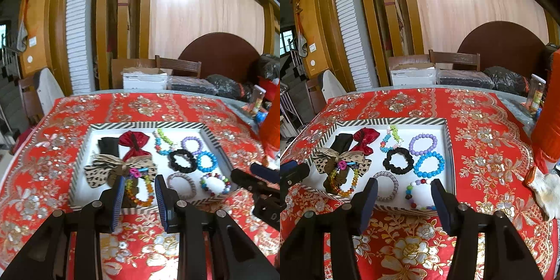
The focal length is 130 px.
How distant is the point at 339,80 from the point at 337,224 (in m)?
1.340

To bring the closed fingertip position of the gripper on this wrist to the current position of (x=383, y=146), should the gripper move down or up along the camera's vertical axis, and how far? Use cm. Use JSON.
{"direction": "up", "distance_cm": 2.8}

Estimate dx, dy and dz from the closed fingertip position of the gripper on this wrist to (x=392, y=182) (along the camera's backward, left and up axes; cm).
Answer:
(-11.1, 3.5, -3.6)

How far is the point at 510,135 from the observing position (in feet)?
1.069

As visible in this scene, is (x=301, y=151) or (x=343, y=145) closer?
(x=343, y=145)

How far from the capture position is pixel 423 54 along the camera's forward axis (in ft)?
2.895

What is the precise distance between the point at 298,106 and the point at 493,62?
3189 mm

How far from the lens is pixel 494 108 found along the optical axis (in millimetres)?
444

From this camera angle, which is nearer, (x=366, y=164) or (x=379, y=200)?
(x=379, y=200)

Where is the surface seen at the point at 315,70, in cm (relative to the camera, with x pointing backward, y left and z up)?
(-88.1, 101.9, 73.4)

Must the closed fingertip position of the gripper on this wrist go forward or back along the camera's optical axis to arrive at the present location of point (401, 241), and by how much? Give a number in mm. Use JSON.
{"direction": "forward", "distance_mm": 30}

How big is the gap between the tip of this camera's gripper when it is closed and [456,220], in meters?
0.070

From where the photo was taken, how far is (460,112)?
1.372 ft

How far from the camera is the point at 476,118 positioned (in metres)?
0.390

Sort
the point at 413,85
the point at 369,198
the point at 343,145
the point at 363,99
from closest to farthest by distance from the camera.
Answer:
the point at 369,198 < the point at 343,145 < the point at 363,99 < the point at 413,85

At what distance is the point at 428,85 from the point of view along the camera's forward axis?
2.101 feet

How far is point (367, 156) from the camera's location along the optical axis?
0.287m

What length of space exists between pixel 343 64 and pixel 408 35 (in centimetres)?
64.7

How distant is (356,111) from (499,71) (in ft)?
2.867

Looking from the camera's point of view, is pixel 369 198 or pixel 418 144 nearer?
pixel 369 198

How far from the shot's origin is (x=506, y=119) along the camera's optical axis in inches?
15.32

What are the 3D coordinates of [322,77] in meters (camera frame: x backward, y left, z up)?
(-0.880, 0.879, 0.614)

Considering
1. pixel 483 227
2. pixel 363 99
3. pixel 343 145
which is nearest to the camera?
pixel 483 227

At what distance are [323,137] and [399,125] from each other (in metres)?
0.222

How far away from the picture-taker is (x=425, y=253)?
0.461 feet

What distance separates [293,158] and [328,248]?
1.138 ft

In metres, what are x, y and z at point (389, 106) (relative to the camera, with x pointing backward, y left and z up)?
(-0.475, 0.114, 0.126)
